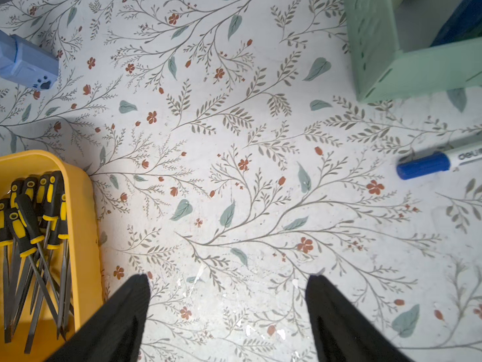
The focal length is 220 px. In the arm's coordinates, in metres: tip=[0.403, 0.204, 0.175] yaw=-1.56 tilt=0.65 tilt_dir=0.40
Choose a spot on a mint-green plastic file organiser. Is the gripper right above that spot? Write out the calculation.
Mint-green plastic file organiser: pixel (473, 59)
Spot straight below the gripper: (271, 227)
Error right in the picture ≈ 0.158 m
Error up in the picture ≈ 0.131 m
Picture right, in the arm's axes = (cos(yaw), sin(yaw)) = (cos(-1.56), sin(-1.56)) = (0.011, -1.000)
Picture up, in the arm's axes = (-sin(yaw), cos(yaw)) = (1.000, 0.011)
Move = error right × picture right + error up × picture up = 0.158 × (0.011, -1.000) + 0.131 × (1.000, 0.011) = (0.133, -0.157) m
Target = tip + move = (0.403, 0.204) + (0.133, -0.157) = (0.536, 0.047) m
Distance to move = √(0.133² + (-0.157)²) = 0.206 m
Lined up (within 0.02 m)? 0.206 ≥ 0.02, so no
